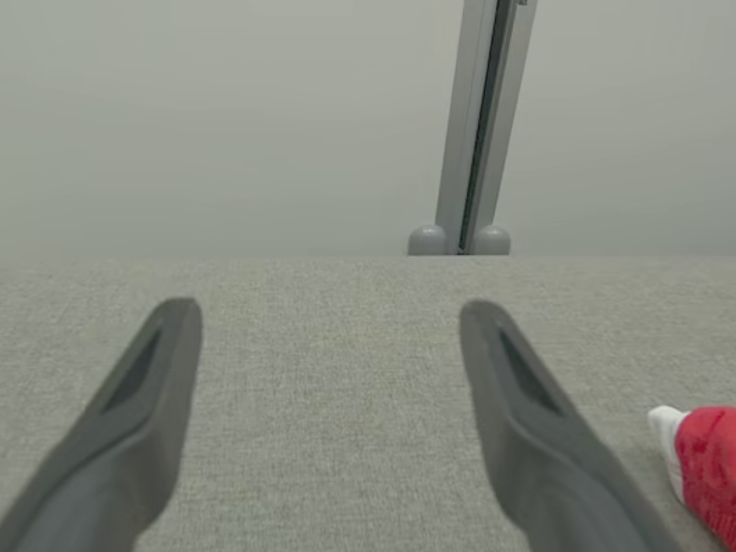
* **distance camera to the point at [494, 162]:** 71 cm
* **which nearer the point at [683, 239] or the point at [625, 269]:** the point at [625, 269]
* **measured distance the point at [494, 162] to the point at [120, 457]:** 67 cm
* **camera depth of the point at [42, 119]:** 65 cm
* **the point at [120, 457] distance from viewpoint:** 7 cm
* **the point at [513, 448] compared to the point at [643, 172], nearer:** the point at [513, 448]
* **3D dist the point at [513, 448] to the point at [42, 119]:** 68 cm
